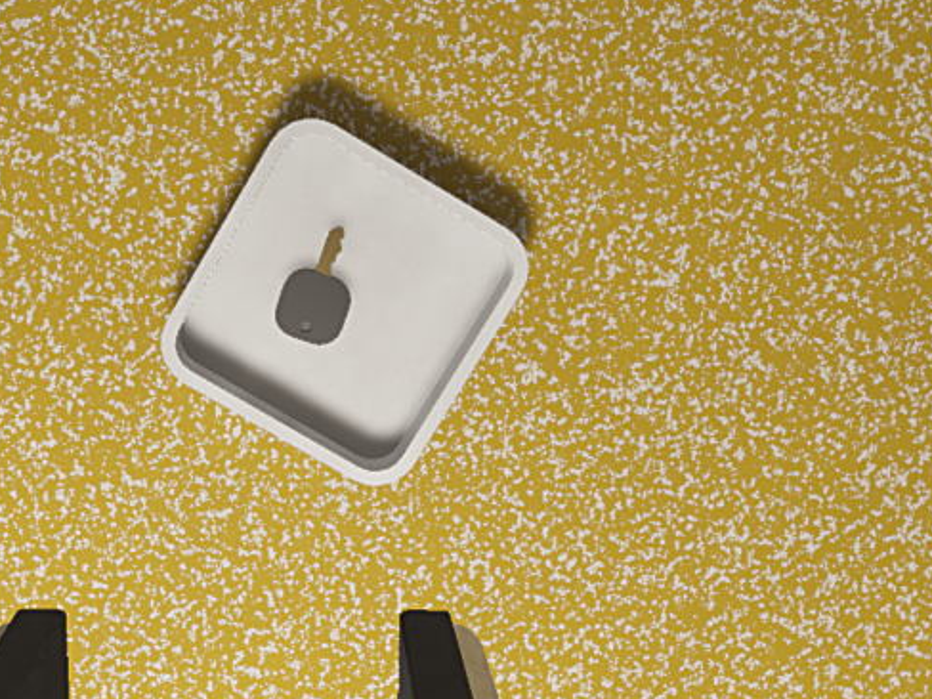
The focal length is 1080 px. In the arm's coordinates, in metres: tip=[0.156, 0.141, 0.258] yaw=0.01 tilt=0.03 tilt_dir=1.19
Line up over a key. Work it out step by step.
Key: at (316, 298)
Going straight down, the gripper lands at: (280, 325)
Error right in the image ≈ 0.014 m
Error up in the image ≈ 0.011 m
Image right, in the arm's axes = (cos(yaw), sin(yaw)) = (cos(0.01), sin(0.01)) = (1.000, 0.010)
Image up, in the arm's axes = (-sin(yaw), cos(yaw)) = (-0.010, 1.000)
Move = error right × image right + error up × image up = 0.014 × (1.000, 0.010) + 0.011 × (-0.010, 1.000) = (0.014, 0.011) m
New position = tip + move = (0.156, 0.141) + (0.014, 0.011) = (0.170, 0.152) m
Length of the move = √(0.014² + 0.011²) = 0.018 m
Already lined up (within 0.02 m)? 0.018 < 0.02, so yes
